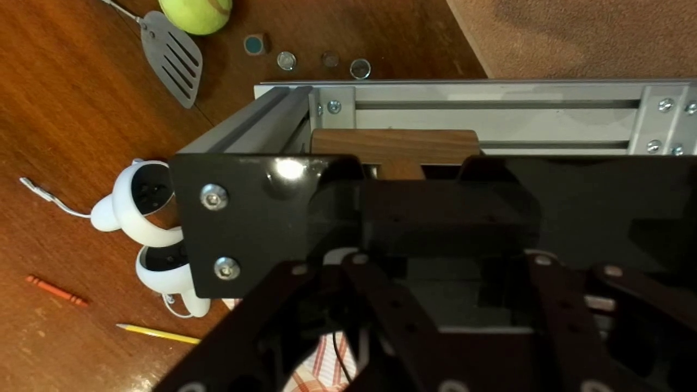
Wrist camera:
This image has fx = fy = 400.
Prompt: Please determine how far apart the spot at pixel (367,198) and the spot at pixel (439,28) are.
A. 7.1 inches B. 21.3 inches C. 12.3 inches
Response: C

Prompt: In this picture, how far from the camera is the spot at pixel (179,118)?
A. 17.6 inches B. 4.3 inches C. 8.7 inches
Response: A

Prompt: In this picture, how far from the camera is the spot at pixel (287,198)?
A. 7.4 inches B. 10.4 inches C. 5.3 inches D. 14.6 inches
Response: A

